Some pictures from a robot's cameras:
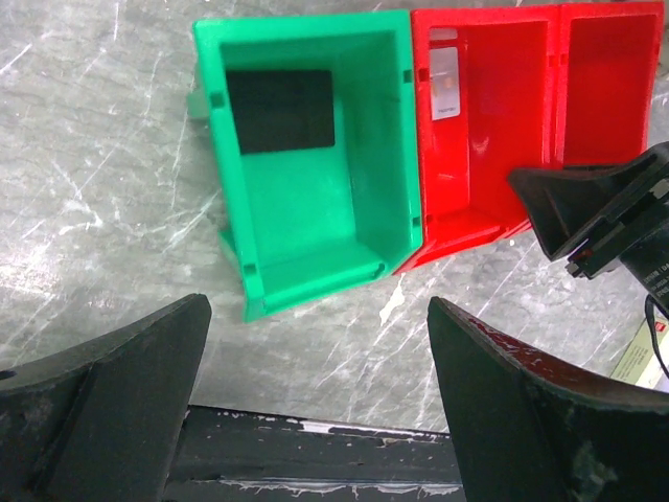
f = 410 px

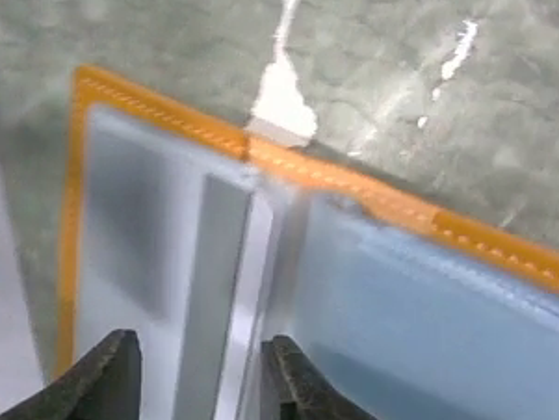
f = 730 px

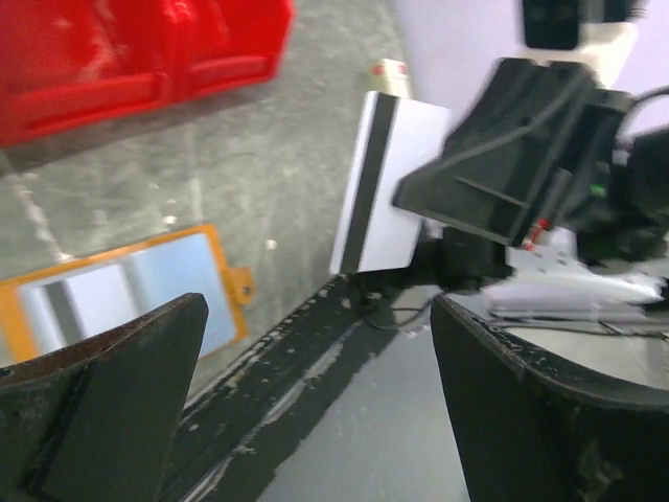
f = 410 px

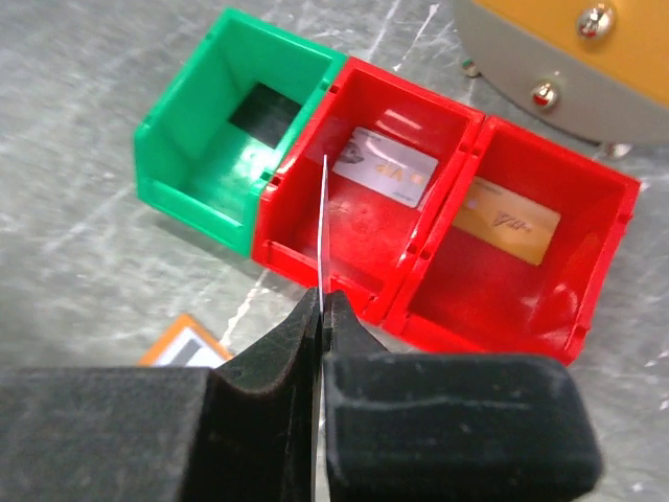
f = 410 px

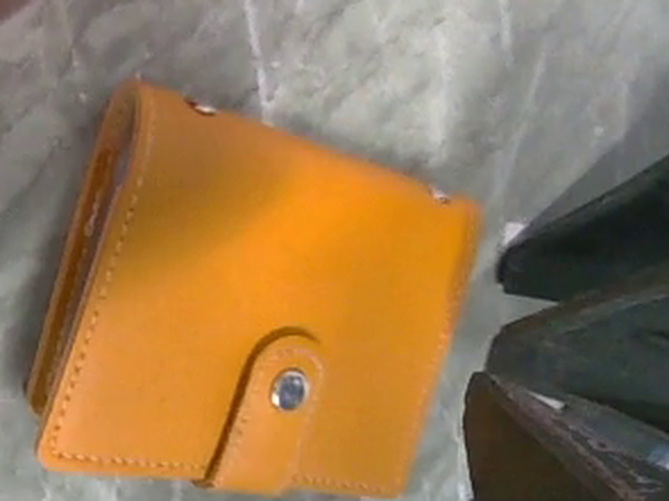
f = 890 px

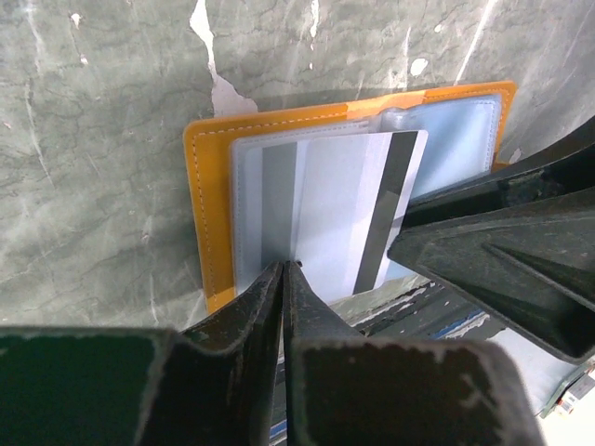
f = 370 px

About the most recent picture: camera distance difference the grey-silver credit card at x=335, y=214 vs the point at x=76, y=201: 4.1 cm
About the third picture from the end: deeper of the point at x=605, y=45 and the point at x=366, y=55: the point at x=366, y=55
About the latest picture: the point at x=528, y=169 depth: 15.0 cm
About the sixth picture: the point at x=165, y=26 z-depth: 9.7 cm
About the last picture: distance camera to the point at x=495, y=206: 15.7 cm
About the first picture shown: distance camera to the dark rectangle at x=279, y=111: 27.1 cm
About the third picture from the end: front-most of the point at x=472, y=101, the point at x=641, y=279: the point at x=641, y=279
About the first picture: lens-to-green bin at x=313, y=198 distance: 31.4 cm
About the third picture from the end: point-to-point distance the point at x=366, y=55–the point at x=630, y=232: 30.4 cm
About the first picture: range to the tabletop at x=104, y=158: 25.1 cm
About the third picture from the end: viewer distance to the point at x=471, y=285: 35.3 cm
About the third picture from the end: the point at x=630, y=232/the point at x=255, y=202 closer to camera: the point at x=255, y=202
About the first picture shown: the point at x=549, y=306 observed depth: 48.2 cm
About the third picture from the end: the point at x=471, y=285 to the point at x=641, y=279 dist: 14.7 cm
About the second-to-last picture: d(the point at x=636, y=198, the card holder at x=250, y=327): 11.5 cm
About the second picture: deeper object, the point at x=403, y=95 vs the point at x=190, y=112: the point at x=190, y=112
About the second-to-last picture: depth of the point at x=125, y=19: 17.6 cm
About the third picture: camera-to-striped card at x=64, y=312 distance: 25.7 cm
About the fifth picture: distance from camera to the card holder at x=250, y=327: 19.0 cm
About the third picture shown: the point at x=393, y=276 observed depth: 54.8 cm
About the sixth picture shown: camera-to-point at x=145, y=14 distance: 9.4 cm
